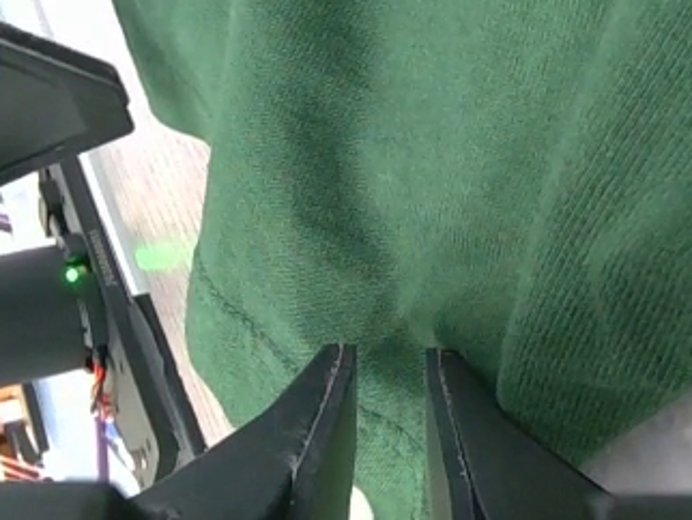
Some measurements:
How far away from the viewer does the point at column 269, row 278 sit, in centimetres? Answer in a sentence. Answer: In this image, the depth of the point at column 269, row 278 is roughly 16.5 cm.
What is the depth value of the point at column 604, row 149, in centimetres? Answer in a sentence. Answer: The point at column 604, row 149 sits 9.2 cm from the camera.
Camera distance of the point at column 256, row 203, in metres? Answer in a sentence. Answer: The depth of the point at column 256, row 203 is 0.161 m.
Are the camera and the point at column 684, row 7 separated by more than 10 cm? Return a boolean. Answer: False
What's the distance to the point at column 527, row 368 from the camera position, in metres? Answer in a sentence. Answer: The point at column 527, row 368 lies at roughly 0.109 m from the camera.
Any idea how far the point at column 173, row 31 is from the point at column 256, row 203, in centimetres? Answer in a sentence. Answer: In the real scene, the point at column 173, row 31 and the point at column 256, row 203 are separated by 6.7 cm, point to point.
